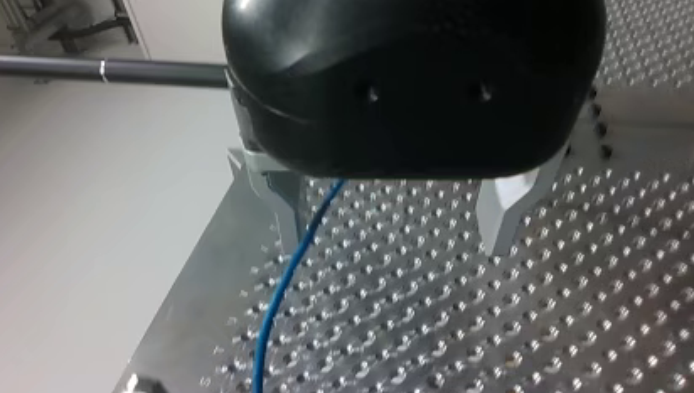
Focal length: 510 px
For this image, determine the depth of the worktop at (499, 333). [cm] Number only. 28.8
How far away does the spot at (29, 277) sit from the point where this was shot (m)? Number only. 1.295
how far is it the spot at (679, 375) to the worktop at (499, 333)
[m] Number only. 0.091
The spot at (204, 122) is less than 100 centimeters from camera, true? No
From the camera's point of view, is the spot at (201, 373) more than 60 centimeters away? No
